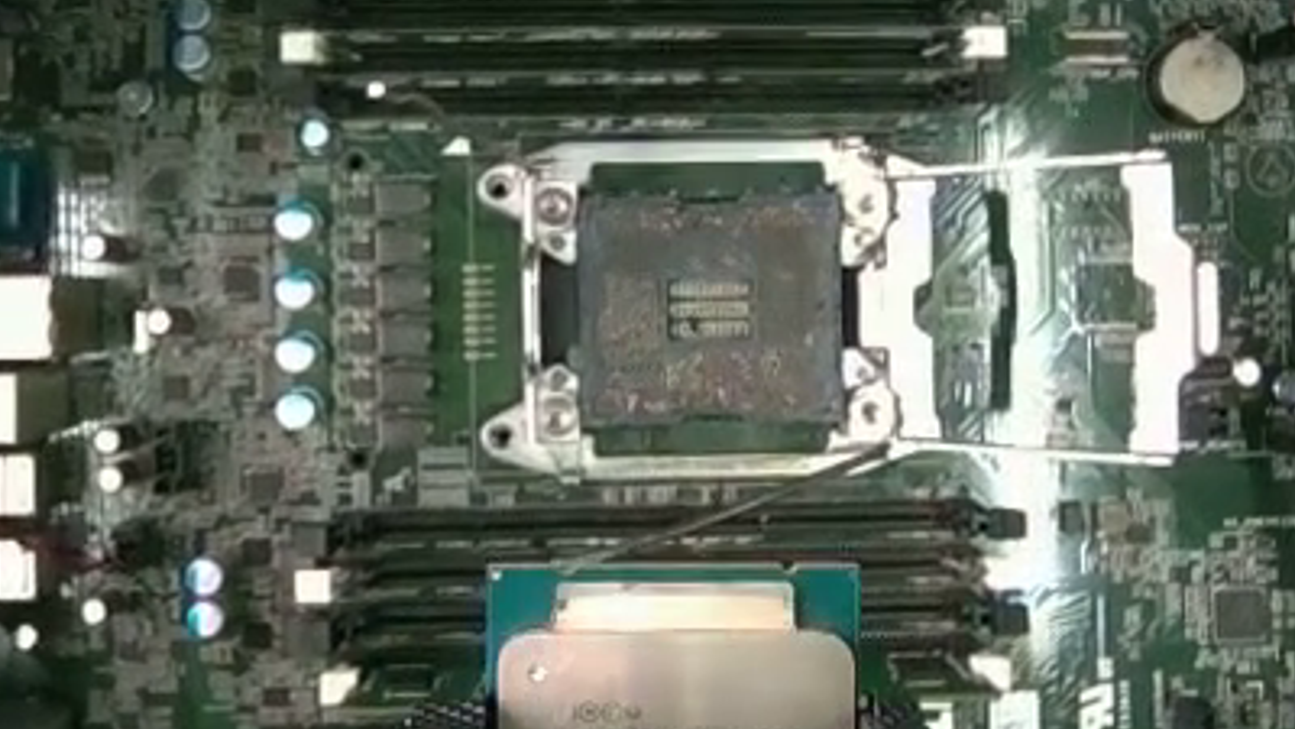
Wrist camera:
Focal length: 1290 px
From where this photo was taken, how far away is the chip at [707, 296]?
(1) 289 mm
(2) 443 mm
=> 1
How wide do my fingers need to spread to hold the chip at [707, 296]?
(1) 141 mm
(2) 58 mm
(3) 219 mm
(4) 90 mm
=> 2
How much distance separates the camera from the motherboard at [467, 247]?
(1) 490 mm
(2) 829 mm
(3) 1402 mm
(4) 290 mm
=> 4
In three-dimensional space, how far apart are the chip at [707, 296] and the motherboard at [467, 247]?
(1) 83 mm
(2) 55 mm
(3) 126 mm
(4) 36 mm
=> 2
